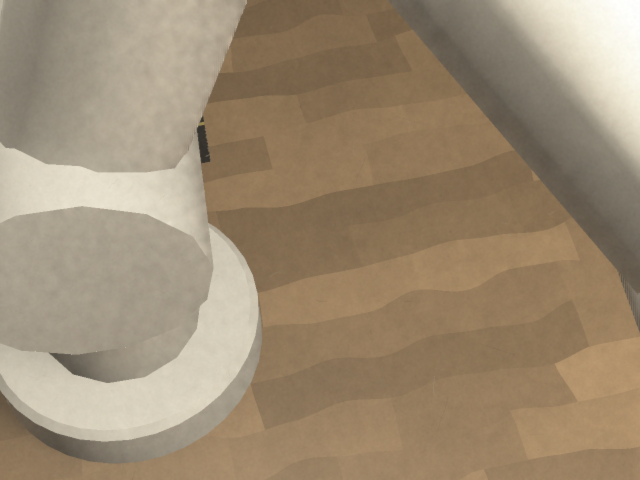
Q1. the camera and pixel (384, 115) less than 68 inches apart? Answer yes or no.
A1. yes

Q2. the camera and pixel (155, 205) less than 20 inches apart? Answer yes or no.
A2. yes

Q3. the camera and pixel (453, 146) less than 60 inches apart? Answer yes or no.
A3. yes

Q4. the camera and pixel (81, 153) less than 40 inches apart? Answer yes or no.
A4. yes

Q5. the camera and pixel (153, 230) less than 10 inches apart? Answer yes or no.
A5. no

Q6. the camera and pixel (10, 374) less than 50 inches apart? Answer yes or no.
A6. yes

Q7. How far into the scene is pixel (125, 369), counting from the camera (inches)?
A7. The camera is 21.8 inches from pixel (125, 369).

